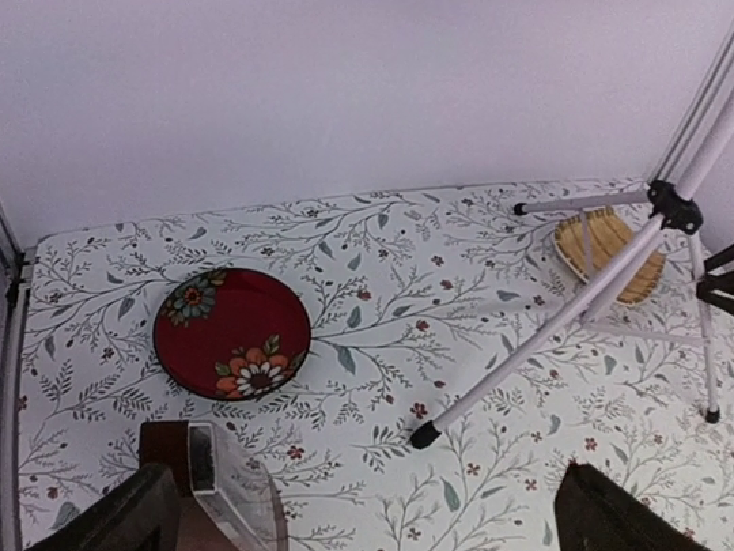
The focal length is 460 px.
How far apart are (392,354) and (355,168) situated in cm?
26.4

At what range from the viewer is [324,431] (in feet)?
1.35

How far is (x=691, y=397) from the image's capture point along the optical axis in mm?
501

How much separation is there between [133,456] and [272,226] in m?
0.32

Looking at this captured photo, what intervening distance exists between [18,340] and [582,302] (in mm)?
570

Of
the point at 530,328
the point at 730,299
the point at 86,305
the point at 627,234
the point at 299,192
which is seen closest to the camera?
the point at 730,299

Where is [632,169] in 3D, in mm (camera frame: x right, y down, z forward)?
(556, -218, 843)

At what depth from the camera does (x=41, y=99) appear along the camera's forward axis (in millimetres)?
376

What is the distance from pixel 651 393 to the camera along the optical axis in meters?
0.50

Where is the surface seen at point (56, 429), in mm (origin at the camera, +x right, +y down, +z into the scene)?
(-290, 146, 352)

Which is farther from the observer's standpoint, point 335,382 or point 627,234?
point 627,234

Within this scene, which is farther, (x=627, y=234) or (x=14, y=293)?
(x=627, y=234)

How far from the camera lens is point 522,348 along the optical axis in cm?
38.8

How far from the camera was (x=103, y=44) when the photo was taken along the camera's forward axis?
366mm

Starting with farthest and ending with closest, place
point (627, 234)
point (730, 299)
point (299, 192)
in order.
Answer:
point (627, 234), point (299, 192), point (730, 299)

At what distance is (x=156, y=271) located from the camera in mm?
496

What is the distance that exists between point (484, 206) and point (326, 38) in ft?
1.15

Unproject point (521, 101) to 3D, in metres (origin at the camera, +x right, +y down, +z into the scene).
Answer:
(0.224, -0.251, 0.614)

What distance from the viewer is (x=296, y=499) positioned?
0.36 m

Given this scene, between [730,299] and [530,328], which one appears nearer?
[730,299]

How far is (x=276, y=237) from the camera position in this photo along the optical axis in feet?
1.85

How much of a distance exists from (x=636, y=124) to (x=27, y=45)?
0.93 m

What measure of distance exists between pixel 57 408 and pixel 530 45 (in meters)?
0.70
